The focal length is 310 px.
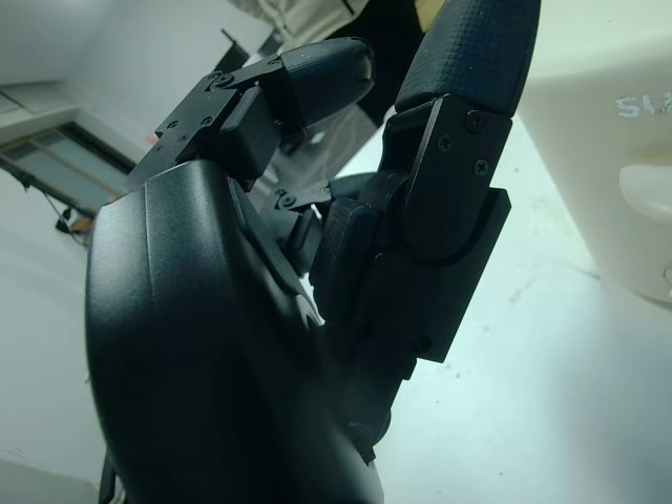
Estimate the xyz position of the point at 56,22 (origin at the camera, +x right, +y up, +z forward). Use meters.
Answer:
(-2.655, 2.161, 2.936)

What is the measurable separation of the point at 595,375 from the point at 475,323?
0.08 m

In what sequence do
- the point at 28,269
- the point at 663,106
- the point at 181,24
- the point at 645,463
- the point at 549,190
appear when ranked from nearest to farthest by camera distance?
the point at 663,106
the point at 645,463
the point at 549,190
the point at 28,269
the point at 181,24

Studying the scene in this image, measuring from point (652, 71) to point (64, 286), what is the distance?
10.236ft

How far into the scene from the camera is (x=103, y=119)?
3.97 m

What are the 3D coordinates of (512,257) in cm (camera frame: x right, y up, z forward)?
(15.0, -1.1, 25.3)

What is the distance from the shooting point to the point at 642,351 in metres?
0.17

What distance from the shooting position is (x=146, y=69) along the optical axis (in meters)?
3.53

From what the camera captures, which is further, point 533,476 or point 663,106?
point 533,476

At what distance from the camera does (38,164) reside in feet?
10.88

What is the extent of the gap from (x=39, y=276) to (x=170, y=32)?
2714mm

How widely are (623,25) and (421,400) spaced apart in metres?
0.25

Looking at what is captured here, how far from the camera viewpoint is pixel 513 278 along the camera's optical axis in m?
0.24

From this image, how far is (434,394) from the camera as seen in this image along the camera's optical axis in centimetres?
24.1

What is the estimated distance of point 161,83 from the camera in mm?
3610

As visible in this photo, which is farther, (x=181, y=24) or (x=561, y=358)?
(x=181, y=24)

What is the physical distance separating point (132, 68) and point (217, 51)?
41.82 inches

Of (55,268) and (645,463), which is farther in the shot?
(55,268)

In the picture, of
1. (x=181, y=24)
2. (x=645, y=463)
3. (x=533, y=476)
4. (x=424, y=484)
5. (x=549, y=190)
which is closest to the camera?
(x=645, y=463)

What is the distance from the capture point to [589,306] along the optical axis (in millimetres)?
198

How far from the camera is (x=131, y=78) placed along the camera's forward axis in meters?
3.61

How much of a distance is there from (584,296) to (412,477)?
0.560 feet

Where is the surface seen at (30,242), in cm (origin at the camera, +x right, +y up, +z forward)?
(-237.5, 1.4, 245.6)
